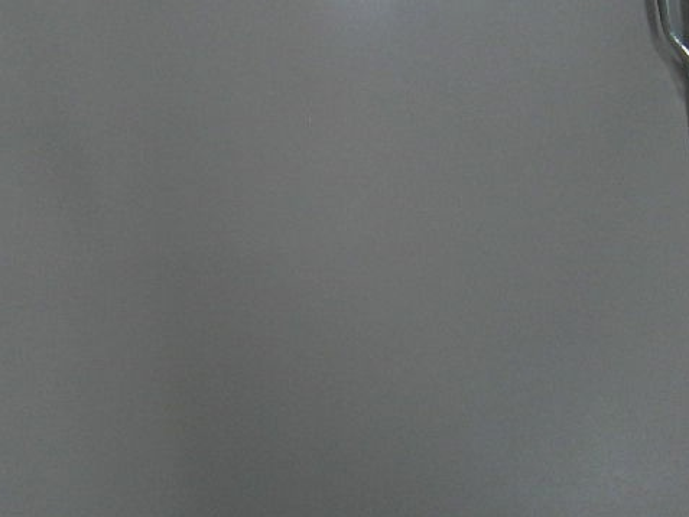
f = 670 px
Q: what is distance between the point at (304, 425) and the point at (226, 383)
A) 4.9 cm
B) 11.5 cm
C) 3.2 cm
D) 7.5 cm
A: A) 4.9 cm
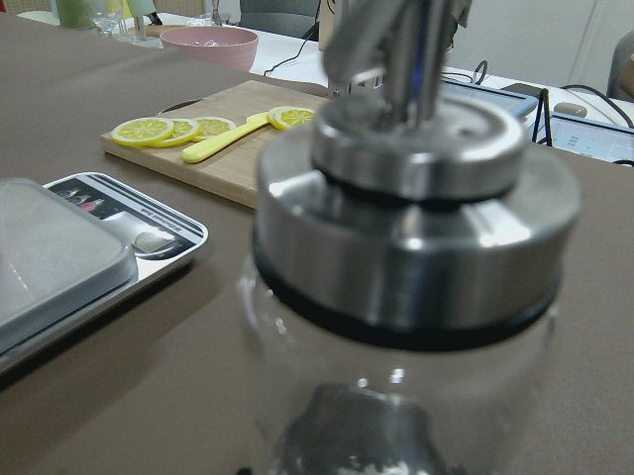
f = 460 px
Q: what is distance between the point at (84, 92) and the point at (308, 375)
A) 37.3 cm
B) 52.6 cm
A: B) 52.6 cm
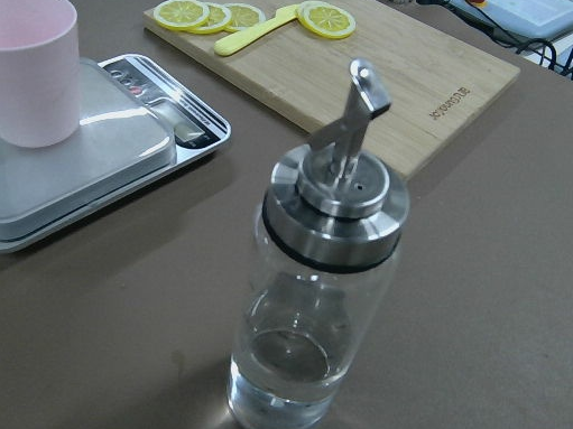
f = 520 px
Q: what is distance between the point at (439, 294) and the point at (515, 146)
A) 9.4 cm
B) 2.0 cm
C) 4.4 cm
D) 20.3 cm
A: D) 20.3 cm
